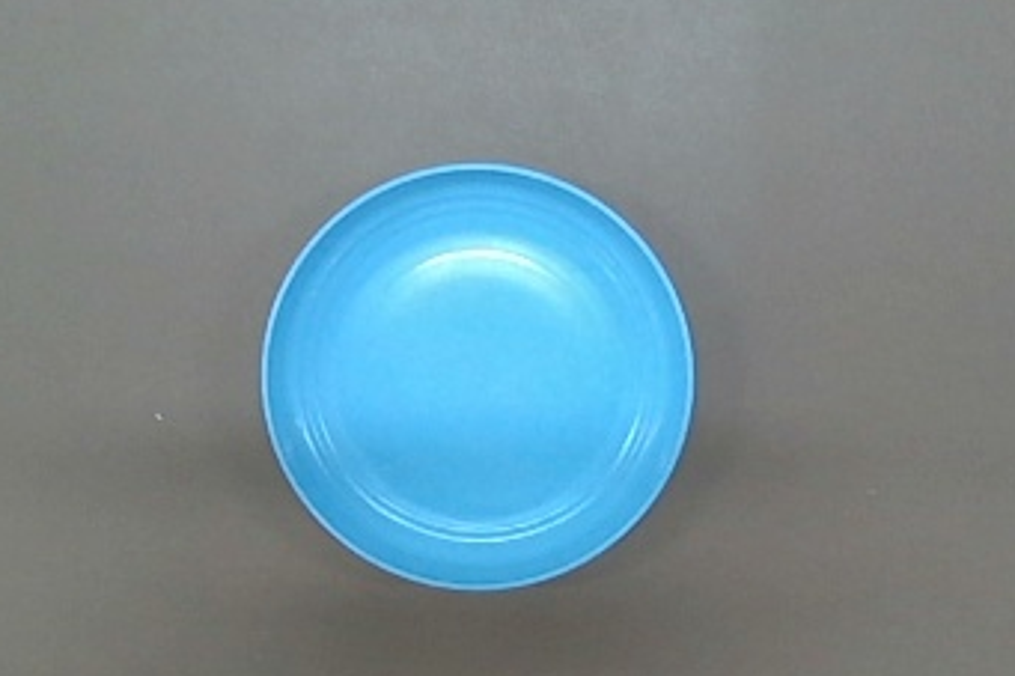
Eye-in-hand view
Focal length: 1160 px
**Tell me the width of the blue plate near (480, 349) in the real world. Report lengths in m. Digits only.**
0.197

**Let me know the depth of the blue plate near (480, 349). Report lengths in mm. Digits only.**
546

